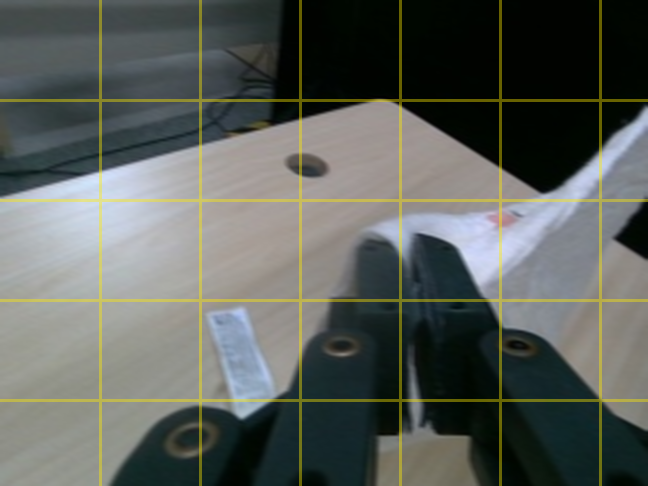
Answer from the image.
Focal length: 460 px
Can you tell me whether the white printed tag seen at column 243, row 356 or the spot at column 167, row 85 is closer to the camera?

the white printed tag seen at column 243, row 356

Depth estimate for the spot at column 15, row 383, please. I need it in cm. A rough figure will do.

approximately 29 cm

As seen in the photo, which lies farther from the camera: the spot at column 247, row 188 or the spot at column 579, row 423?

the spot at column 247, row 188

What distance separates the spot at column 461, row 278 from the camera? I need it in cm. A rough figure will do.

approximately 9 cm

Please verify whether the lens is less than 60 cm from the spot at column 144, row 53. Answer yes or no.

no

